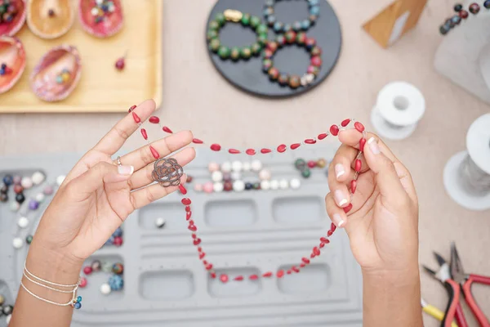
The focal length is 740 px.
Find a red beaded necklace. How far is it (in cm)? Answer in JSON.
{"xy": [253, 153], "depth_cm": 67.0}
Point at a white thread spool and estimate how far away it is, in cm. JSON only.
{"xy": [398, 110], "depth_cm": 75.4}
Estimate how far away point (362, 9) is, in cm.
83.4
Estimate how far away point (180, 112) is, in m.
0.79
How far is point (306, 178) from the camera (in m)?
0.76
